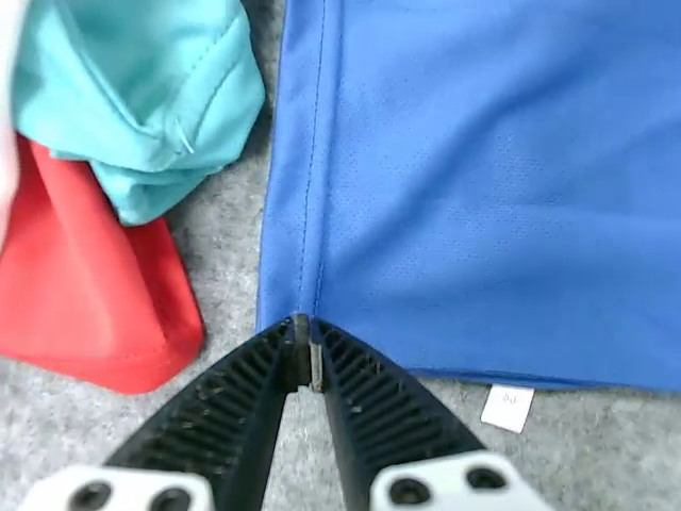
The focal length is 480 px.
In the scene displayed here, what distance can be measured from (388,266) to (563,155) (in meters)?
0.063

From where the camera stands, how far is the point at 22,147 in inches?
4.86

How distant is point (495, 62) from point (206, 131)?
0.293 feet

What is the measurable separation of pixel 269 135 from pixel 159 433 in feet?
0.340

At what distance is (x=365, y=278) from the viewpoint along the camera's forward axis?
0.146 m

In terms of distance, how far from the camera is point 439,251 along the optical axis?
0.147 m

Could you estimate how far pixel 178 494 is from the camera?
0.233 ft

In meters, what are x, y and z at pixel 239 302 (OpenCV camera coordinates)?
(-0.028, 0.017, 0.158)

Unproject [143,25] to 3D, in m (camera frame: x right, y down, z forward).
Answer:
(-0.048, -0.059, 0.127)

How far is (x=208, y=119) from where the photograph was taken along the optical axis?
0.444 feet

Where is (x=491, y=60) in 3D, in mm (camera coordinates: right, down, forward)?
(50, -58, 148)

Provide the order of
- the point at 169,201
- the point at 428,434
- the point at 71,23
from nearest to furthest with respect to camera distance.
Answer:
1. the point at 428,434
2. the point at 71,23
3. the point at 169,201

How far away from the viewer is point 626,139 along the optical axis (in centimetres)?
14.9

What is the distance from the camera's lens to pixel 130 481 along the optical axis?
0.236 ft

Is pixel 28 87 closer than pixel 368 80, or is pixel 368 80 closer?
pixel 28 87

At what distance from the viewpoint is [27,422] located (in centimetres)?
15.1

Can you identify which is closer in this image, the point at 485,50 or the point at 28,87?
the point at 28,87

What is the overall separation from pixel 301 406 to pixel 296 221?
0.193 ft

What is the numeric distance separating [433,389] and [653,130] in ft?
0.343

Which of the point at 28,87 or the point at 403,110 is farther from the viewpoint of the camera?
the point at 403,110

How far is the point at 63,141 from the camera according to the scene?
0.115 m

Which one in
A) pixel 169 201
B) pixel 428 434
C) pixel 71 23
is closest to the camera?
pixel 428 434
